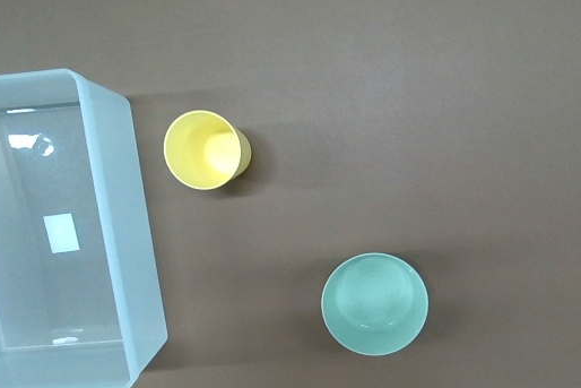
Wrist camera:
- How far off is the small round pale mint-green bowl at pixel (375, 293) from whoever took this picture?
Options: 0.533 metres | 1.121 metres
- 0.533 metres
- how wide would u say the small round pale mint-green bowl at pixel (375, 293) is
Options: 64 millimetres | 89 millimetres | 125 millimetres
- 125 millimetres
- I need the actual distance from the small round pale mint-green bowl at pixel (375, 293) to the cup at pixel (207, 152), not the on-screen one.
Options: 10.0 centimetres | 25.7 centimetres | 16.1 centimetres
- 25.7 centimetres
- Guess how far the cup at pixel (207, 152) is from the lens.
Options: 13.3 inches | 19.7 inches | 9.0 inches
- 19.7 inches
